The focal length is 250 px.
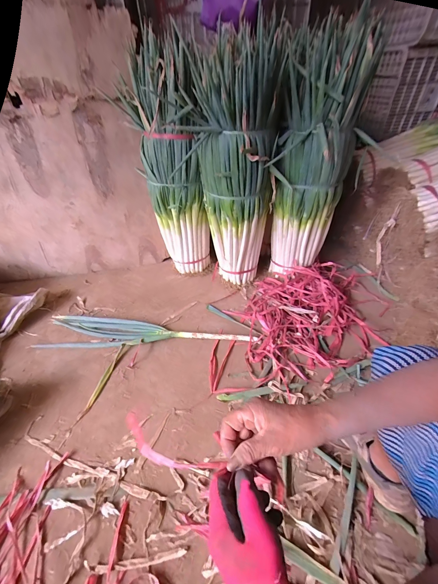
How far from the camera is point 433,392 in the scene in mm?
286

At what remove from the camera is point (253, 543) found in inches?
8.74

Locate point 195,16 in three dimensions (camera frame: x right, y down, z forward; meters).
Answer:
(-0.111, -1.295, 1.173)

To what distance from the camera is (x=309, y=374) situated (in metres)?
0.85

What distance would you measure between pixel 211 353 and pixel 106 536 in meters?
0.54

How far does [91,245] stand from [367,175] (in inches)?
57.85

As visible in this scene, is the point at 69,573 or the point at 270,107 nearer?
the point at 69,573

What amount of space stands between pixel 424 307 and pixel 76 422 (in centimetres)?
118.4

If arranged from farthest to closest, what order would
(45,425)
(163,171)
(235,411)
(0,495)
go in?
1. (163,171)
2. (45,425)
3. (0,495)
4. (235,411)

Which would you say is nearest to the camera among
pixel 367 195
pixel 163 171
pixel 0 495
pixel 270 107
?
pixel 0 495

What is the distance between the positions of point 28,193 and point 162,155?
70.1 centimetres

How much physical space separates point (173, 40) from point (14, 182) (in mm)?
910

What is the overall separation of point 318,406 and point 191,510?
1.670 feet

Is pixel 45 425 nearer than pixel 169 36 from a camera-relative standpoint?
Yes

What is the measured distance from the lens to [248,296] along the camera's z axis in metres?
1.19

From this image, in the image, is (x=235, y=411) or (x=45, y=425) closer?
(x=235, y=411)

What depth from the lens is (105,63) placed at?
0.97 m

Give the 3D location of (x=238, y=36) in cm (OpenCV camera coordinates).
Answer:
(6.3, -81.9, 80.2)

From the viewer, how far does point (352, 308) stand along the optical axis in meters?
1.06

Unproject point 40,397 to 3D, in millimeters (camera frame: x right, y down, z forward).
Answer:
(-590, 351, 825)

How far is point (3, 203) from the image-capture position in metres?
1.19

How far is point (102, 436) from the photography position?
0.73 metres

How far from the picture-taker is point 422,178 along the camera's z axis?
40.04 inches
